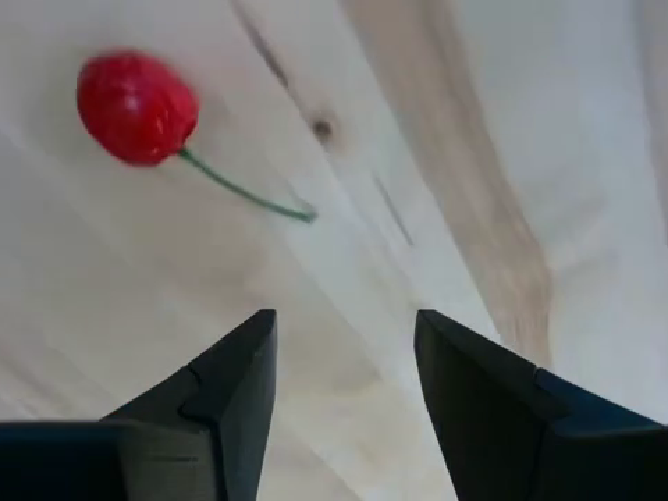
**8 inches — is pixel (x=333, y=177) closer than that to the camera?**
Yes.

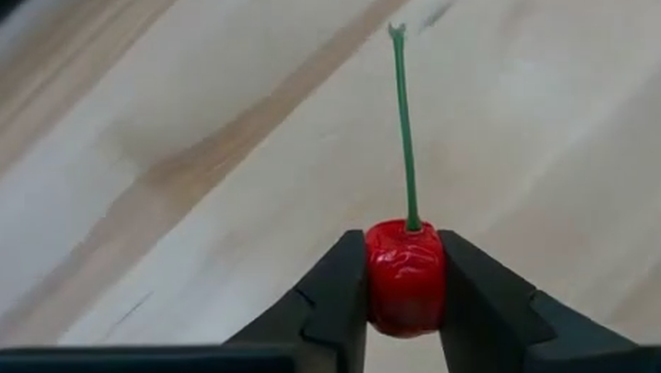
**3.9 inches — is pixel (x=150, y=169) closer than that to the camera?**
No.

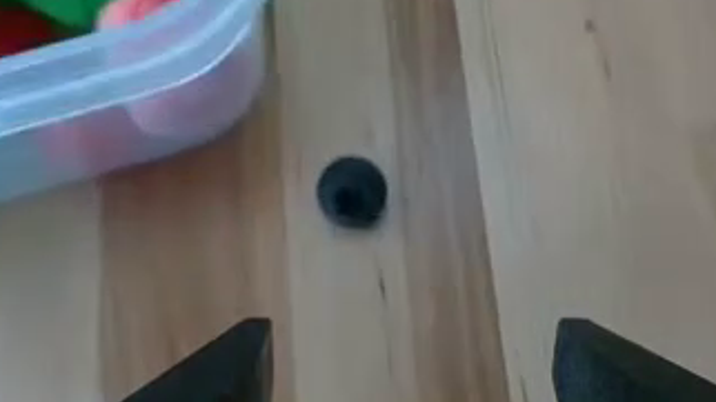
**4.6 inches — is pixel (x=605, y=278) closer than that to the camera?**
No.

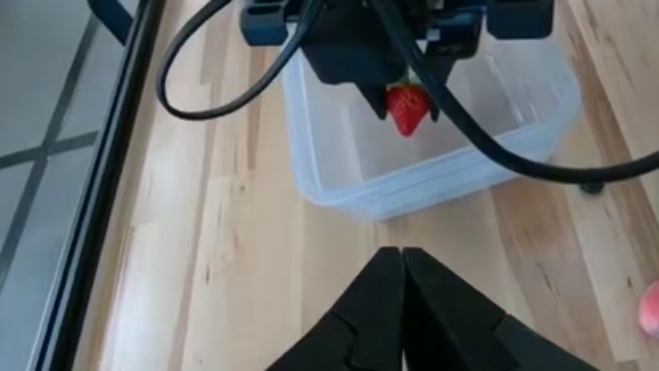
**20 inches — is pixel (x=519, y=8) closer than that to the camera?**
Yes.

